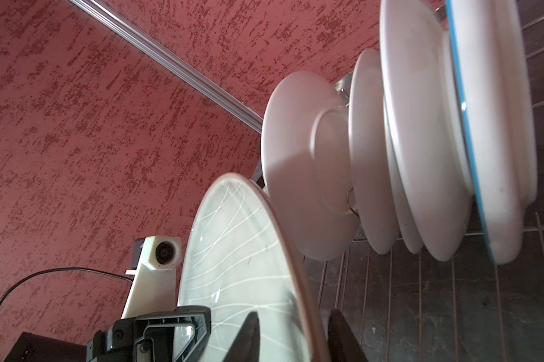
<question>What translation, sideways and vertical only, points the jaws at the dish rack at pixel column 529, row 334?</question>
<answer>17.9 cm to the right, 9.0 cm down.</answer>
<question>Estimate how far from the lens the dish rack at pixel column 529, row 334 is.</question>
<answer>18.6 cm.</answer>
